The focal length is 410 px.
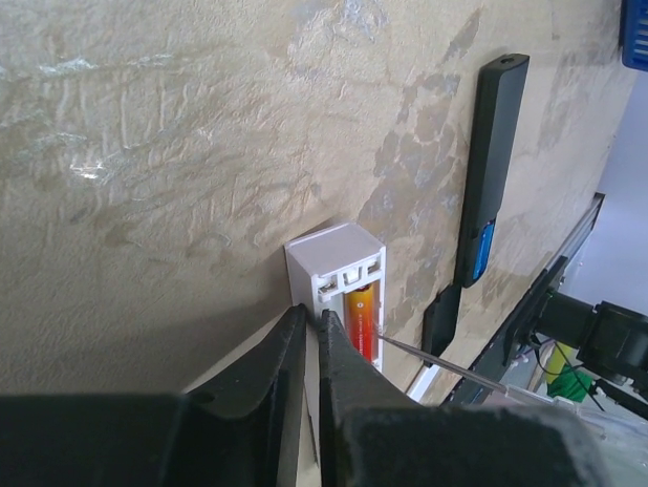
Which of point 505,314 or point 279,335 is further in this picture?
point 505,314

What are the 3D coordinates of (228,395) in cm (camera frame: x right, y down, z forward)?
(-1.7, 2.7, 7.3)

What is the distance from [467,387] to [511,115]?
317 mm

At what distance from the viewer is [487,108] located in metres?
0.209

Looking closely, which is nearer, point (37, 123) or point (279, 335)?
point (37, 123)

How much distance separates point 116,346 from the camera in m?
0.109

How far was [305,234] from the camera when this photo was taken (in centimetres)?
15.0

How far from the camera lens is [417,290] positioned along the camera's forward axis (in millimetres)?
246

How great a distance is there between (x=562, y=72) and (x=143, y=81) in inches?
12.81

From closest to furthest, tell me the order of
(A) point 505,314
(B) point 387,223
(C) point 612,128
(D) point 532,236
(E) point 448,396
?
(B) point 387,223 < (E) point 448,396 < (D) point 532,236 < (A) point 505,314 < (C) point 612,128

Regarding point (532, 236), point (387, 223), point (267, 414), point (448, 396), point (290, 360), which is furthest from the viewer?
point (532, 236)

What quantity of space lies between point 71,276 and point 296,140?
0.073 m

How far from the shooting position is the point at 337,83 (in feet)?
0.439

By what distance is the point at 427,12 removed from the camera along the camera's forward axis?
15.6 cm

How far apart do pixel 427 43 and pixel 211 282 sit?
125 millimetres

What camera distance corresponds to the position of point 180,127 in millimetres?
100

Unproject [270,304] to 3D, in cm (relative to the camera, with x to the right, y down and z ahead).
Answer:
(-2.0, 2.2, 14.9)

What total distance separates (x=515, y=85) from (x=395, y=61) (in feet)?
0.314

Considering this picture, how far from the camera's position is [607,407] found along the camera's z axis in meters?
1.313

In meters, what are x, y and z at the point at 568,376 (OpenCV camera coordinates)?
(0.837, 0.453, 1.356)

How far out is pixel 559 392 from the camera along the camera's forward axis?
1410mm

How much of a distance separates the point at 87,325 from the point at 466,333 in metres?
0.333

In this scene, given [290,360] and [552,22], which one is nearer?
[290,360]
